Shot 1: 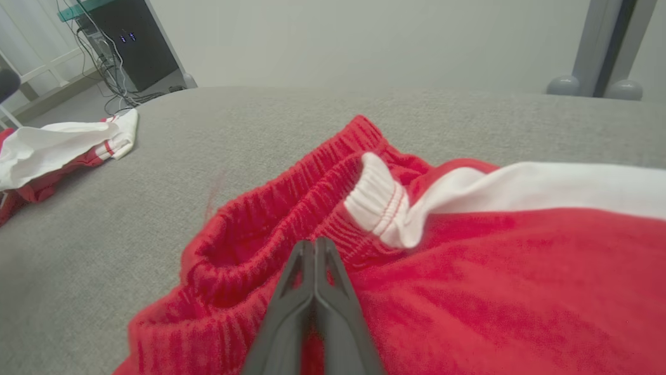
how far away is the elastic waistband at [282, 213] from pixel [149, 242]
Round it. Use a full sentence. Between pixel [149, 242] and the elastic waistband at [282, 213], the distance is 10 centimetres.
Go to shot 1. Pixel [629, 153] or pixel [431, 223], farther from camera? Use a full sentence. Between pixel [629, 153] and pixel [431, 223], the more distant from the lens is pixel [629, 153].
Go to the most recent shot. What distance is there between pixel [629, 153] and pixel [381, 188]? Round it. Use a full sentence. The distance of pixel [629, 153] from pixel [381, 188] is about 13 centimetres.
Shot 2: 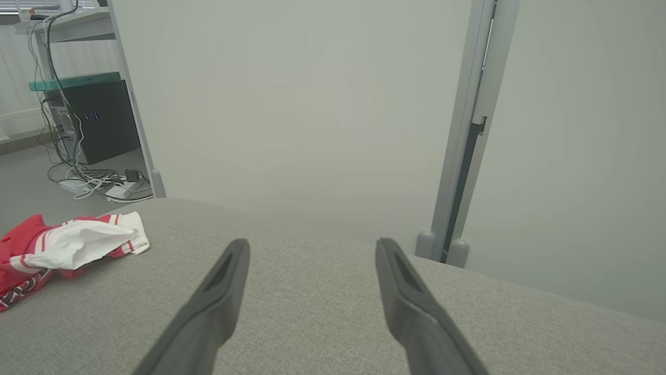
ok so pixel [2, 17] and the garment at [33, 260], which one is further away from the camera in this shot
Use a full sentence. Of the two, pixel [2, 17] and the garment at [33, 260], the farther is pixel [2, 17].
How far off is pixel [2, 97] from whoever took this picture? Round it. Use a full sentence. Relative to the camera, pixel [2, 97] sits at a depth of 220 centimetres.
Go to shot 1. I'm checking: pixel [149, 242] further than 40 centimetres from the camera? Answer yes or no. no
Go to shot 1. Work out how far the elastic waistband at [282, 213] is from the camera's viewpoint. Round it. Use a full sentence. The photo places the elastic waistband at [282, 213] at a depth of 13 centimetres.
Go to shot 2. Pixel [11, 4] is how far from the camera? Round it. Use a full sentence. The camera sees pixel [11, 4] at a depth of 220 centimetres.
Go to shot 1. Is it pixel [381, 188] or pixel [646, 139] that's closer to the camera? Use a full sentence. Between pixel [381, 188] and pixel [646, 139], the one closer to the camera is pixel [381, 188].
